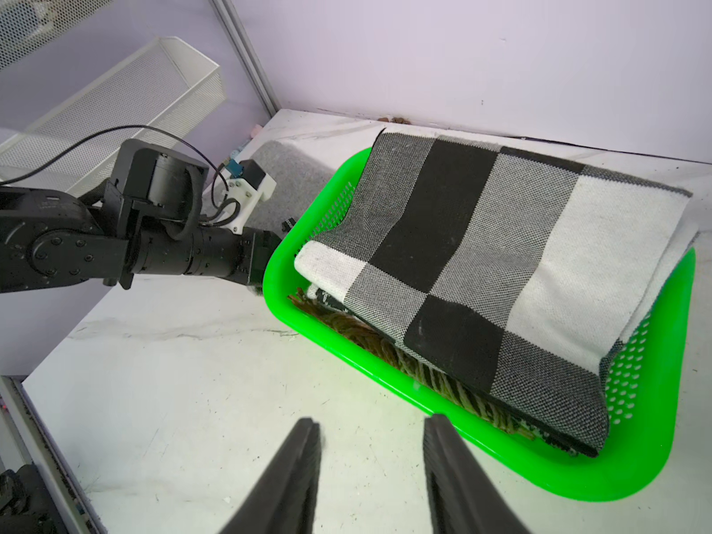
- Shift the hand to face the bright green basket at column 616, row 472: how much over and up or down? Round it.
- Shift it 0.16 m to the right and 0.11 m down.
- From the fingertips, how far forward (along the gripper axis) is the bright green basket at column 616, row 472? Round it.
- 0.06 m from the fingertips.
